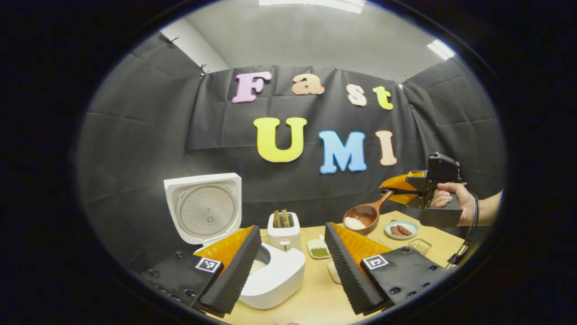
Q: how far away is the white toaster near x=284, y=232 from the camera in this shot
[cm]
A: Maybe 50.8 cm.
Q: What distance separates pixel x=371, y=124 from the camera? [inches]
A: 38.2 in or so.
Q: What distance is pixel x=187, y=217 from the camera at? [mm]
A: 307 mm, roughly.
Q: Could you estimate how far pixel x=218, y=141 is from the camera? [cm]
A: Around 88.6 cm.
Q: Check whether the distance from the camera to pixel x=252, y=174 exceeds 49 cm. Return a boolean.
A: true
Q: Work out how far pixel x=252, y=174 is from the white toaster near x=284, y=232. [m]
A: Somewhere around 0.508 m.
